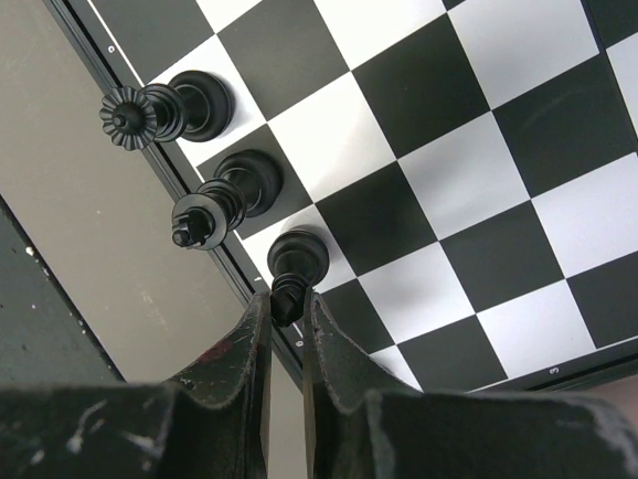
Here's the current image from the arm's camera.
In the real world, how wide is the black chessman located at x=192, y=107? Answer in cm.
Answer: 1.7 centimetres.
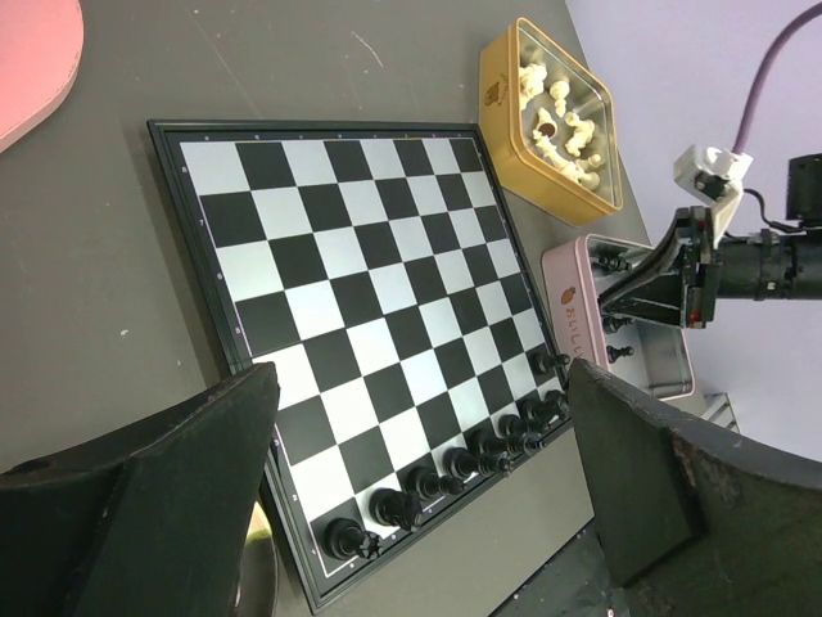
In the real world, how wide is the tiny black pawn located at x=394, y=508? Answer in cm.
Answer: 2.1 centimetres.
